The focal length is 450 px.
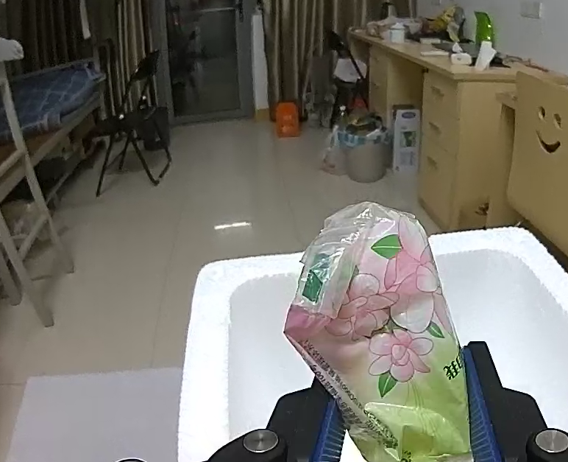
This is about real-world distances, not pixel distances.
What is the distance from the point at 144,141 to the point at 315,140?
4.081ft

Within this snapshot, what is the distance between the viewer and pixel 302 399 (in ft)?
0.319

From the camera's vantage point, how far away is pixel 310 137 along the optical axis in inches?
127.35

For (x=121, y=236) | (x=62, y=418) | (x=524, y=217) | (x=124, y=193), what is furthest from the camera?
(x=124, y=193)

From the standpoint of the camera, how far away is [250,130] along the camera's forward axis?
3.488 meters

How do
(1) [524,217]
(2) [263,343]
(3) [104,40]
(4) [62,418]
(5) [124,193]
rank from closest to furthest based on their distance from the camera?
(2) [263,343], (4) [62,418], (1) [524,217], (5) [124,193], (3) [104,40]

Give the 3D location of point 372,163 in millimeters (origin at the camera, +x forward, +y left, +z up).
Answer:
(2431, -479, 367)

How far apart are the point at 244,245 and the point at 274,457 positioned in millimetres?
1960

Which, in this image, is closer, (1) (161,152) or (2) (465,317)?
(2) (465,317)

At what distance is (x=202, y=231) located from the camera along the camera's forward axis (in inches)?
85.73

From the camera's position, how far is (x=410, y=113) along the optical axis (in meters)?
2.367

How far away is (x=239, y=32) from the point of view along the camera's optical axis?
11.419 ft

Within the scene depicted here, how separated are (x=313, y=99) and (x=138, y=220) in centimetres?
165.4

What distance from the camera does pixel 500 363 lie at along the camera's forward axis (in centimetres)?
22.6

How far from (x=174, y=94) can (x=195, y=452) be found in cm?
387.4

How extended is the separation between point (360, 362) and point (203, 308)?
0.380ft

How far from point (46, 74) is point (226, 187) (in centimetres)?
181.2

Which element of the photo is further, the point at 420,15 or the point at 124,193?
the point at 420,15

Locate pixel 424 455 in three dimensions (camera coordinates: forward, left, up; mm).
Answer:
(98, -32, -55)

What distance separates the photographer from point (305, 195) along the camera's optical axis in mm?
2400

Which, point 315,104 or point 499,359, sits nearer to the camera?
point 499,359

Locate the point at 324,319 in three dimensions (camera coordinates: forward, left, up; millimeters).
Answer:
(97, -9, -19)

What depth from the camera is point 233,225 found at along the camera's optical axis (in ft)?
7.212
